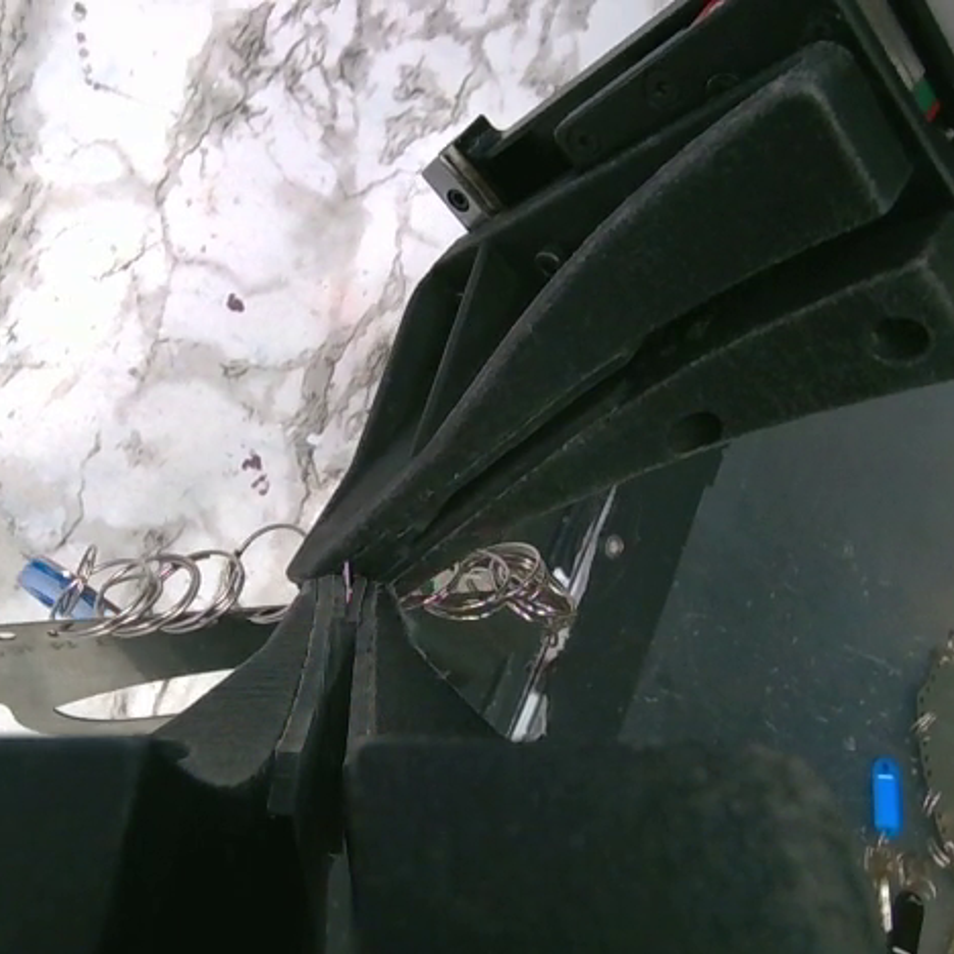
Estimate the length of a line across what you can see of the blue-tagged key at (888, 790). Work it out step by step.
True size ≈ 4.9 cm
Edges: (888, 759), (888, 838)
Size in the image = 838 − 759 = 79 px
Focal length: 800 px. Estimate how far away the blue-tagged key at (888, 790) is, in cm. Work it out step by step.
Distance = focal length × true size / size in the image = 800 × 4.9 / 79 = 49.6 cm
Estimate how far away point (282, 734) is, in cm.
7.8
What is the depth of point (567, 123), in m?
0.136
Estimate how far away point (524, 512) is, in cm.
14.7
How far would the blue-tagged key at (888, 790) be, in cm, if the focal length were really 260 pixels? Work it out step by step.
Distance = focal length × true size / size in the image = 260 × 4.9 / 79 = 16.1 cm
